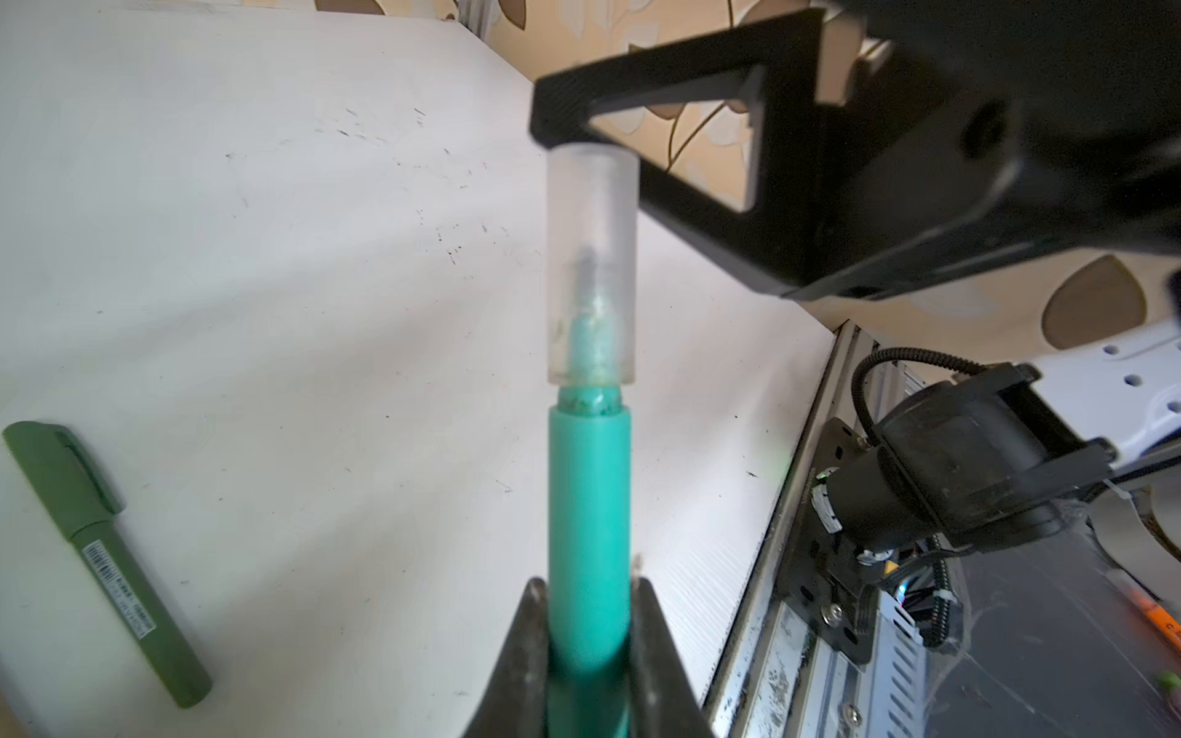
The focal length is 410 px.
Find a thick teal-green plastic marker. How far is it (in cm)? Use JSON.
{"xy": [576, 623], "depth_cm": 6.4}
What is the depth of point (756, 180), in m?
0.119
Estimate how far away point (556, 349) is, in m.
0.065
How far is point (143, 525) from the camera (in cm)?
17.8
